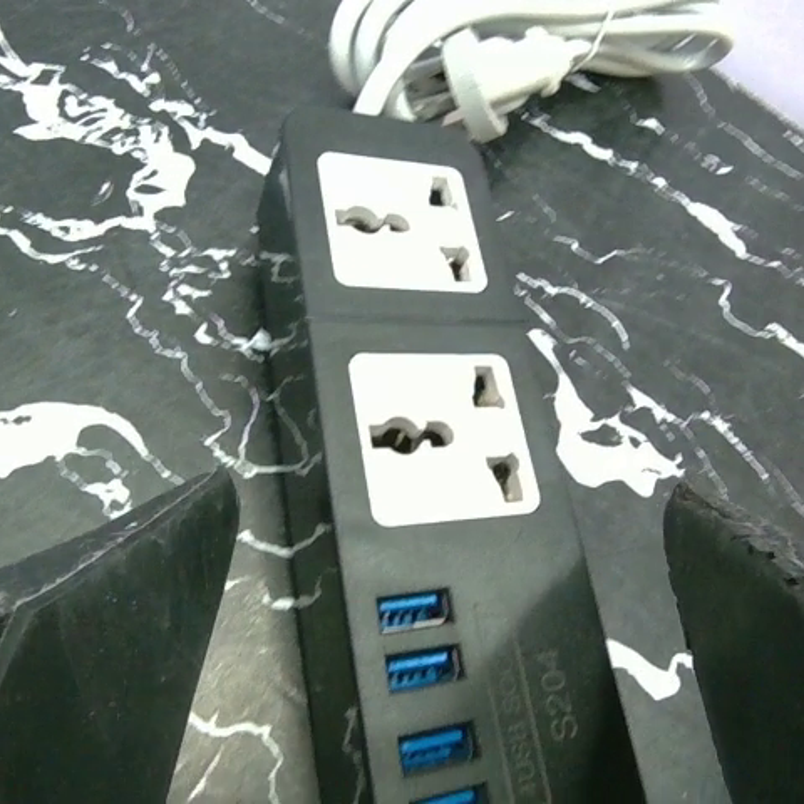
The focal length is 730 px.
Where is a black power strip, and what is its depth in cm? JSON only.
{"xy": [461, 687], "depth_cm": 12.0}
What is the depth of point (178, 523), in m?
0.12
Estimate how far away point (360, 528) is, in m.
0.12
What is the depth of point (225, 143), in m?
0.20
